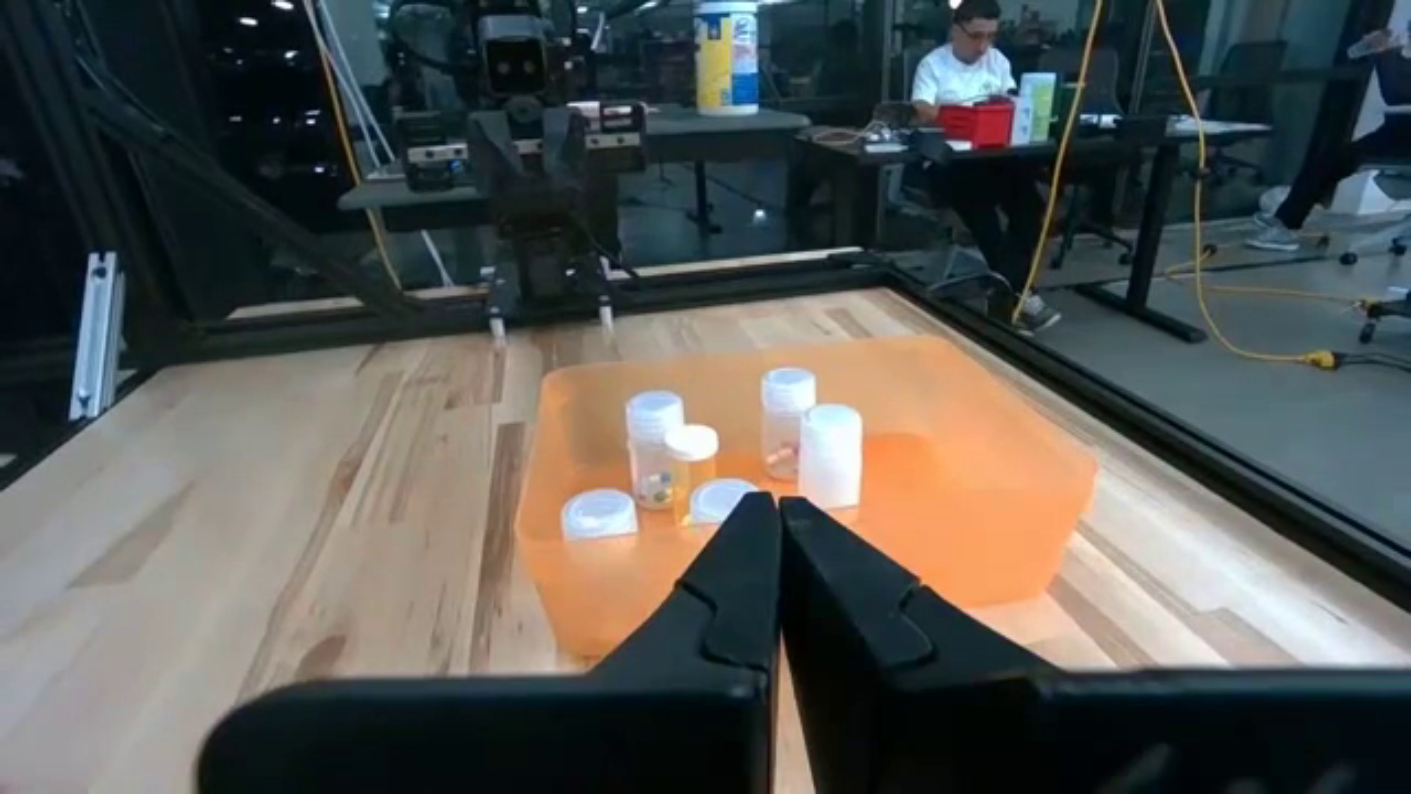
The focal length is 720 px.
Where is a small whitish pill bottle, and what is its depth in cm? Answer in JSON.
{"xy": [653, 409], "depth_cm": 38.7}
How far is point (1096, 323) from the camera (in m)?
3.12
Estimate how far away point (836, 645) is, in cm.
7.1
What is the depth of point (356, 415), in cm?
55.4
